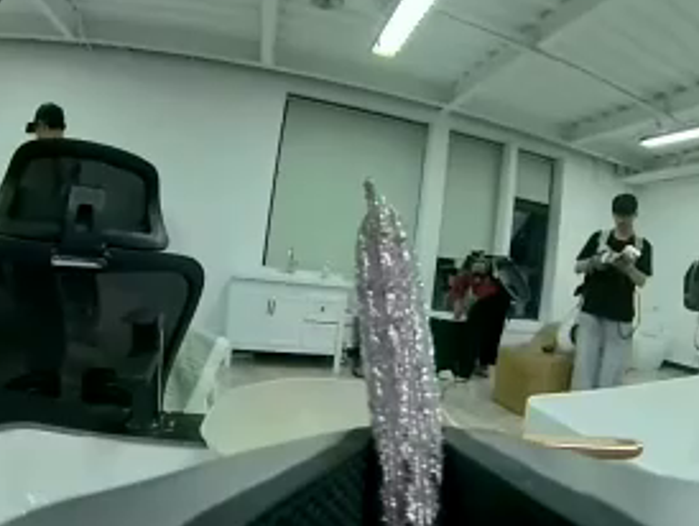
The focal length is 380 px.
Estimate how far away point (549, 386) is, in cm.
256.4
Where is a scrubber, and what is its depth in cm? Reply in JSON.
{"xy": [404, 445], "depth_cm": 9.0}
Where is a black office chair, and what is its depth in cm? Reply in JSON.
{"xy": [65, 279], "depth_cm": 53.4}
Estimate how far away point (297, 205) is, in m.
3.67
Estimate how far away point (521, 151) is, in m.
4.59
